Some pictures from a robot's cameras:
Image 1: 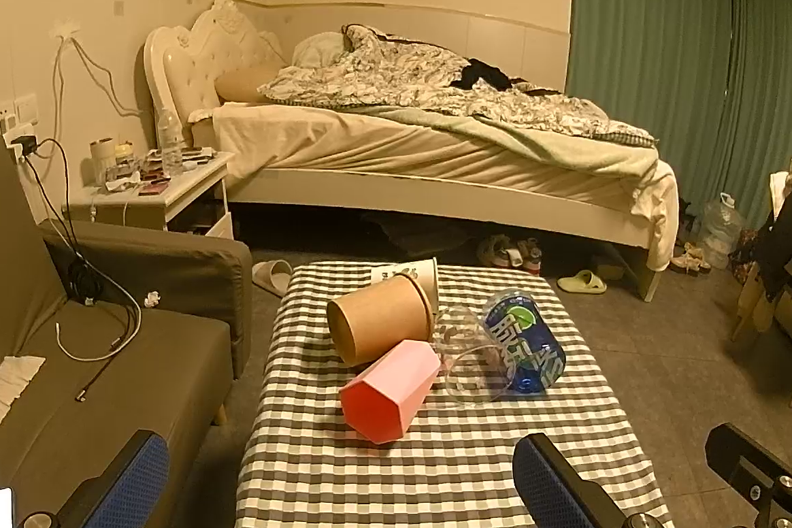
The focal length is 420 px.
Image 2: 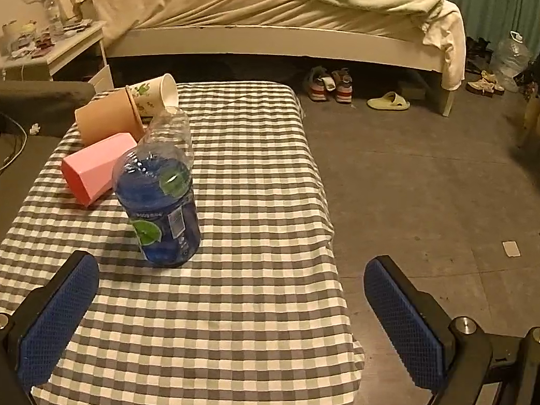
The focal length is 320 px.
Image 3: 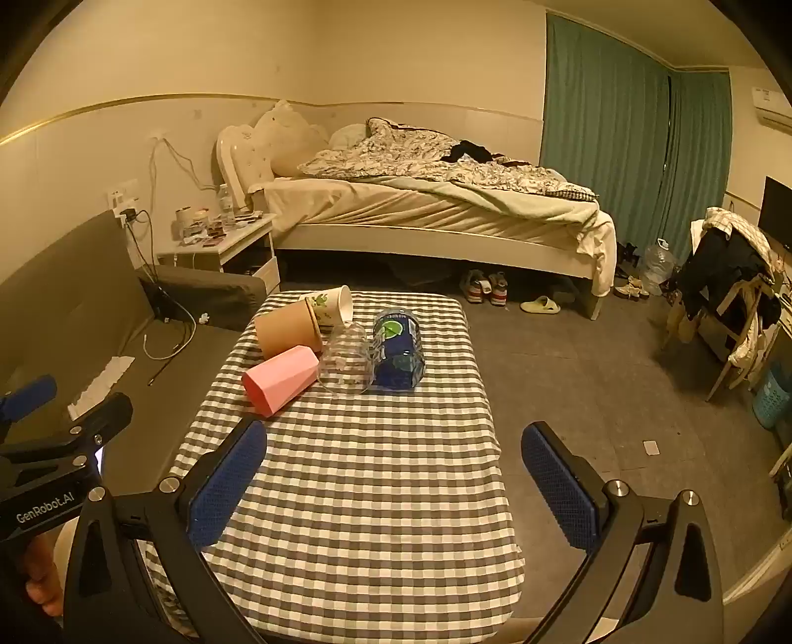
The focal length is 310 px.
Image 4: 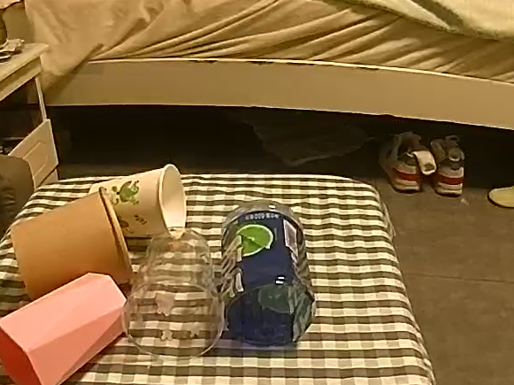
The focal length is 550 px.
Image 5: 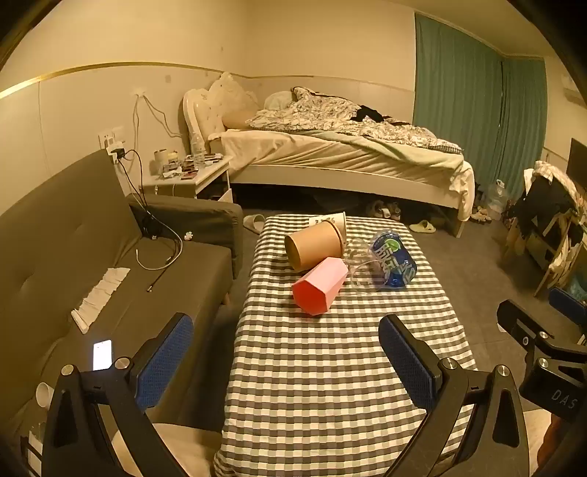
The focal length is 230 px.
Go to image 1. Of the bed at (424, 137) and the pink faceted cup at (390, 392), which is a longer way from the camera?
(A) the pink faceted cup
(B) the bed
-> B
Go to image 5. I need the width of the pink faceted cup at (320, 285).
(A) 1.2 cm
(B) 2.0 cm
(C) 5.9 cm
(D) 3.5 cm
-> C
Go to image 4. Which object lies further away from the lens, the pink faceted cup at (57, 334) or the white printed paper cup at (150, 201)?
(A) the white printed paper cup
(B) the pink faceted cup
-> A
